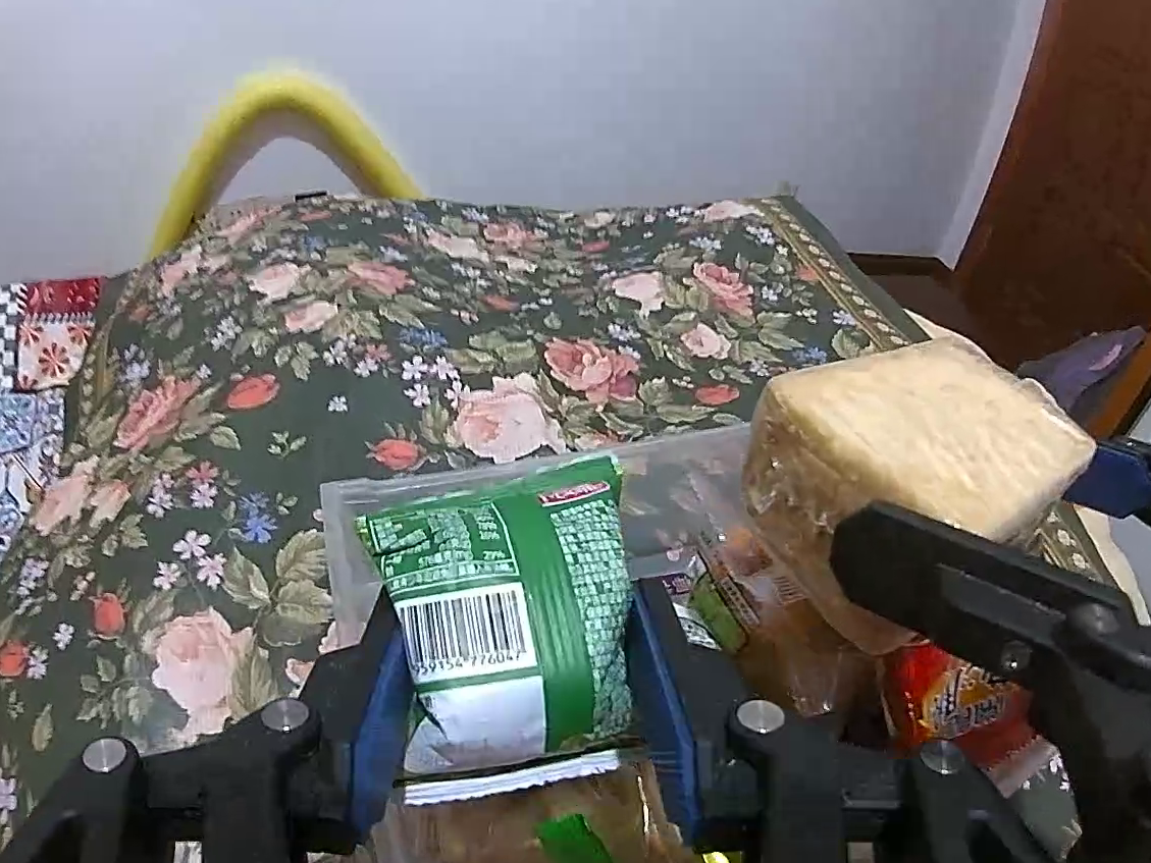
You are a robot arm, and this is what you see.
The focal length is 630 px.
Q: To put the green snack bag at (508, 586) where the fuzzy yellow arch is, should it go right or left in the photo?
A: left
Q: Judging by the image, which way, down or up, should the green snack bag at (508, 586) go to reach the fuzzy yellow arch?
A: up
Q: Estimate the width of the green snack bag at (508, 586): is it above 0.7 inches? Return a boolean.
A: true
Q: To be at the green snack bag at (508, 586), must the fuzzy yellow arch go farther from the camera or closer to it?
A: closer
